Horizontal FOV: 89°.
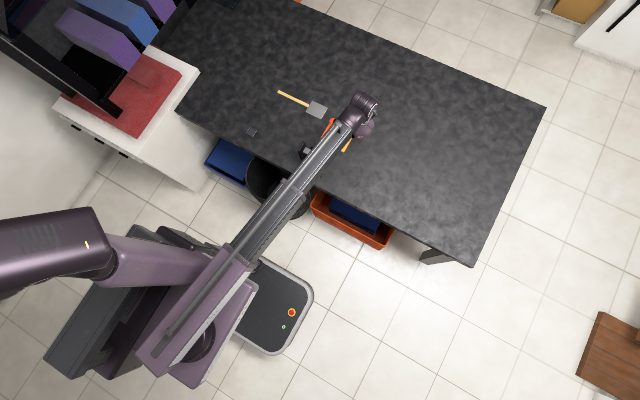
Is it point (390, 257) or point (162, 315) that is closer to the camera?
point (162, 315)

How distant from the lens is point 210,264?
90.3cm

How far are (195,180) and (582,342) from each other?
2828mm

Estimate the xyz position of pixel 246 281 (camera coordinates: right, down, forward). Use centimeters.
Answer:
(-23.4, 26.0, 104.8)

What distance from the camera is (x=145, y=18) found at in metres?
1.612

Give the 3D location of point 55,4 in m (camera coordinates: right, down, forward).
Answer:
(-1.243, -0.919, 1.546)

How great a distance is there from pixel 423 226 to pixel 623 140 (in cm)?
197.2

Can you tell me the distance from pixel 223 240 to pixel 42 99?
140.4cm

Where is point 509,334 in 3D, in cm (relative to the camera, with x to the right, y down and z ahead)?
(124.2, 88.2, 215.6)

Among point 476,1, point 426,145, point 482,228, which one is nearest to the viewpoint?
point 482,228

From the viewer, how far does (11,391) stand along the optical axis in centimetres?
226.6

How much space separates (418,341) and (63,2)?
8.948ft

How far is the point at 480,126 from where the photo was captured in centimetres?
172.6

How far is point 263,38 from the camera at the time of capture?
1.938m

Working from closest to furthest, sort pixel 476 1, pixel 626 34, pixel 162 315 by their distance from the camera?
pixel 162 315
pixel 626 34
pixel 476 1

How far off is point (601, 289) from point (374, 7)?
107.15 inches

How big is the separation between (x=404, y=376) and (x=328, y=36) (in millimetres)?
2168

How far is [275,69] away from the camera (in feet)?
6.180

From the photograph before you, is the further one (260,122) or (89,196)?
(89,196)

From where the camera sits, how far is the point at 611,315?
210.0 centimetres

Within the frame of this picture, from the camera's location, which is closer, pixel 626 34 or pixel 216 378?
pixel 216 378

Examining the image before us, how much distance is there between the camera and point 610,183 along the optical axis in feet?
7.692

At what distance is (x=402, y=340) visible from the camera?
2188 mm
